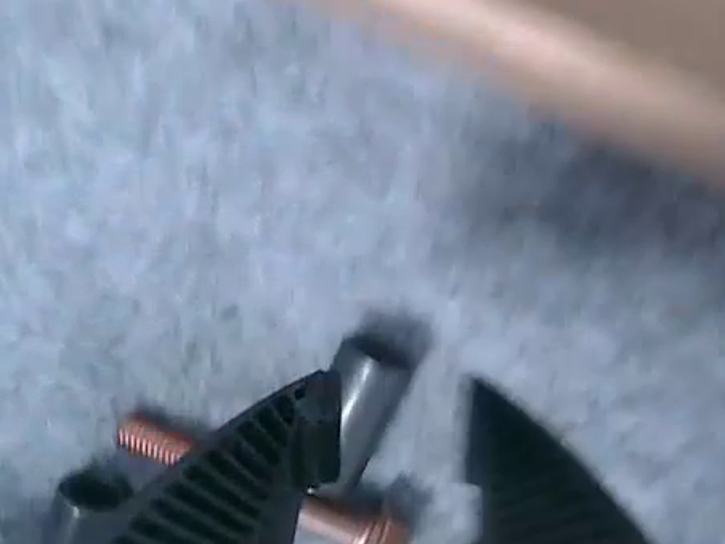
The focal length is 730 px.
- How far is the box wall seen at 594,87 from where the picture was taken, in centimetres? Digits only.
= 9.8
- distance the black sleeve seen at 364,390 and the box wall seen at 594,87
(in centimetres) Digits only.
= 9.1
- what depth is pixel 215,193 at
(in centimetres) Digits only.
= 16.8
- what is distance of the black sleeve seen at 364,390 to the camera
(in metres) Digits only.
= 0.167
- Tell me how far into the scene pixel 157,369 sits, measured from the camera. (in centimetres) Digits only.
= 17.9
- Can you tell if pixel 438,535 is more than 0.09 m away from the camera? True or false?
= True.
